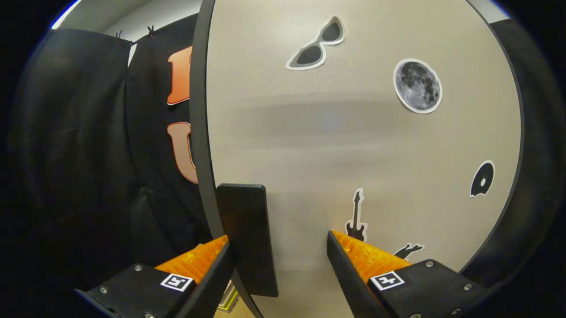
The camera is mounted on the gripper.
The distance from the camera to the shoe cabinet door at 351,141 is 12.0 cm.
Of the spot at pixel 196,103 and the spot at pixel 165,74, the more remote from the camera is the spot at pixel 165,74.
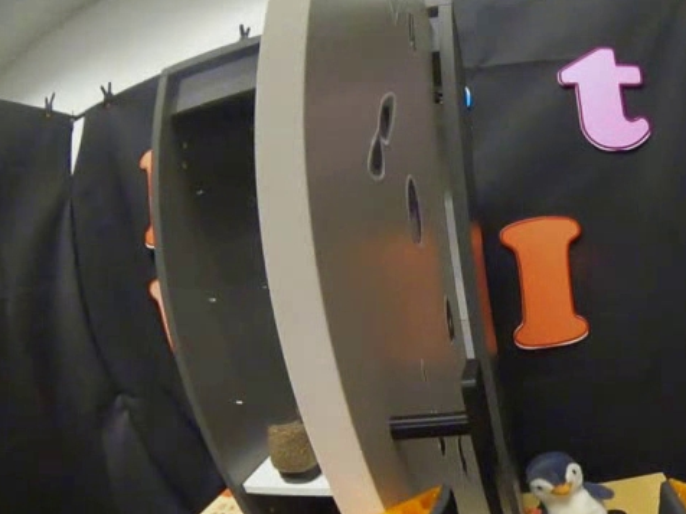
The distance from the camera to the spot at pixel 293,461 is 54.6 cm.
Of the spot at pixel 301,448 and the shoe cabinet at 208,264, the more remote from the camera is the shoe cabinet at 208,264.
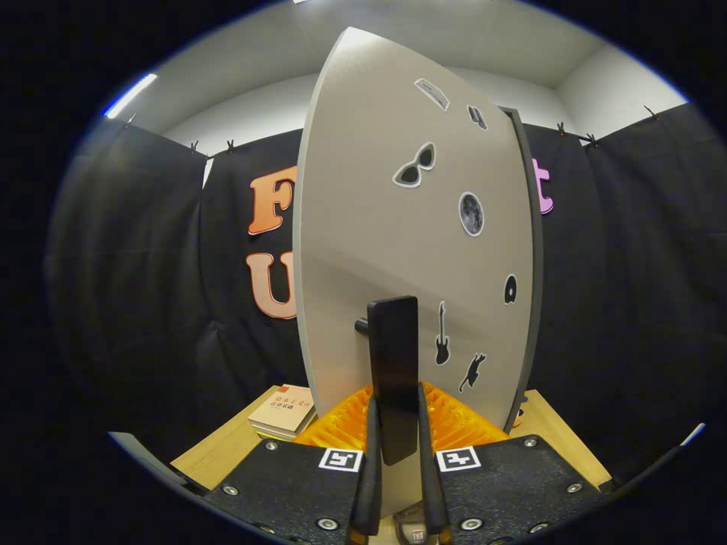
The distance from the camera to the spot at pixel 250,300 is 97.4 cm.
